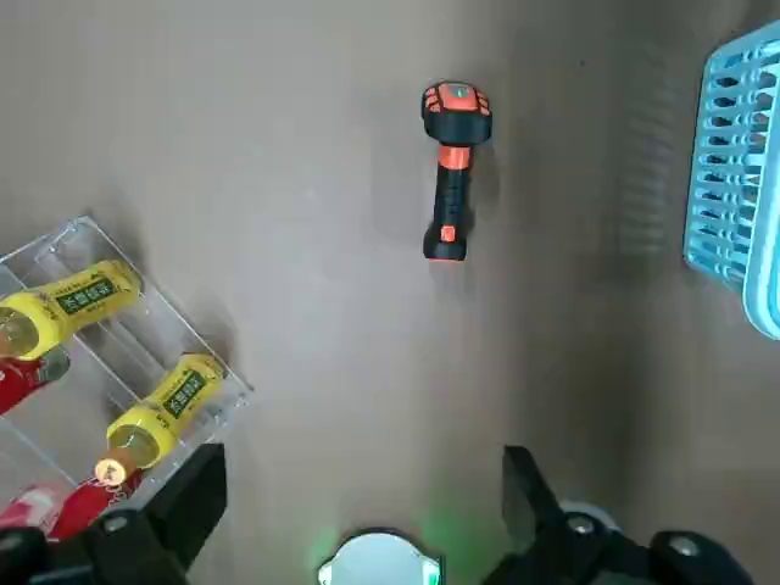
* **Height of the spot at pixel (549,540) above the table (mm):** 508
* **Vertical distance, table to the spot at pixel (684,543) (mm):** 511
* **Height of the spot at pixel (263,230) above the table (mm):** 0
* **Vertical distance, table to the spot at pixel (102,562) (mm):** 518
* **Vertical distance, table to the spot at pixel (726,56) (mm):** 40
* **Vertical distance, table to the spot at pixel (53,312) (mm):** 152
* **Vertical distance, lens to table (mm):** 587
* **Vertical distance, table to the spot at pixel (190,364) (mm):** 40
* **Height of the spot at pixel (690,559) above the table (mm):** 515
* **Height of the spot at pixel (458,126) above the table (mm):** 91
